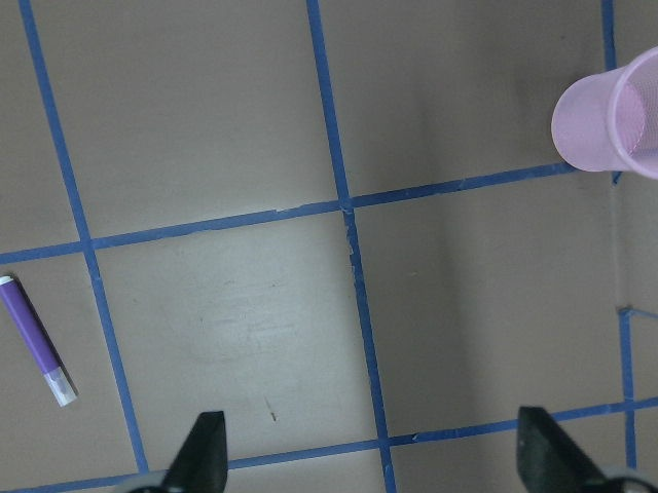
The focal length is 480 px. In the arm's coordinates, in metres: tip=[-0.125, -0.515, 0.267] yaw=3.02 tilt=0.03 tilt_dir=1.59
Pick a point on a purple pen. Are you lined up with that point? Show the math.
Purple pen: at (16, 305)
Where the gripper would land: (346, 267)
Gap right in the picture ≈ -0.302 m
Gap up in the picture ≈ -0.029 m
Picture right, in the arm's axes = (cos(yaw), sin(yaw)) = (cos(3.02), sin(3.02)) = (-0.993, 0.121)
Picture up, in the arm's axes = (-sin(yaw), cos(yaw)) = (-0.121, -0.993)
Move = gap right · picture right + gap up · picture up = -0.302 · (-0.993, 0.121) + (-0.029) · (-0.121, -0.993) = (0.303, -0.008) m
Goal = tip + move = (-0.125, -0.515) + (0.303, -0.008) = (0.178, -0.523) m
Distance to move = √(0.303² + (-0.008)²) = 0.303 m
Lined up (within 0.02 m)? 0.303 ≥ 0.02, so no
